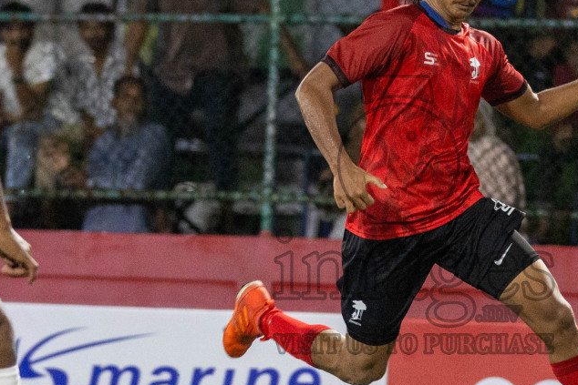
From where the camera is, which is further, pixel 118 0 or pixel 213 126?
pixel 118 0

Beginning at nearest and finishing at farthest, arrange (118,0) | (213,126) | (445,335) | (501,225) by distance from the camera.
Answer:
(501,225), (445,335), (213,126), (118,0)

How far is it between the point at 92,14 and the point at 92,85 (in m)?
0.54

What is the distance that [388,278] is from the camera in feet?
38.8

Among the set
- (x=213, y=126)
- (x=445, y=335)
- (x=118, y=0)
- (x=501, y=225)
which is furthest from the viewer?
(x=118, y=0)

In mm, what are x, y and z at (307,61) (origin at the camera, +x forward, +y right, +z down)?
(24616, 147, -1033)

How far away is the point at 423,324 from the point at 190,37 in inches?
163

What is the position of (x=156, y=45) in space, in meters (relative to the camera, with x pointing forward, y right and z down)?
(20.54, -0.87, -0.96)

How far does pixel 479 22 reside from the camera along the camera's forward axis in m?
18.0

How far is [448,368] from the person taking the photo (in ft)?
54.0

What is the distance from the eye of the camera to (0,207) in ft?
29.8

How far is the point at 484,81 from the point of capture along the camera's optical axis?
1198cm

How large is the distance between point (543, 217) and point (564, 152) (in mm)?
681

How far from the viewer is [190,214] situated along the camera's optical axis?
68.3ft

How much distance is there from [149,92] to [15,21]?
135 cm

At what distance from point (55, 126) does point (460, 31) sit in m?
8.90

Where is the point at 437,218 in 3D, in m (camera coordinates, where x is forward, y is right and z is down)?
(11.70, 0.55, 0.10)

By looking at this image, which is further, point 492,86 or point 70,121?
point 70,121

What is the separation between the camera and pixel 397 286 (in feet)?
38.8

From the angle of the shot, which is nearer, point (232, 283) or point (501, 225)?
point (501, 225)

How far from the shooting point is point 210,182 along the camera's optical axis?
65.8ft

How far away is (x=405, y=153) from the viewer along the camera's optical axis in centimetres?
1167

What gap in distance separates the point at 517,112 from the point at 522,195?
251 inches
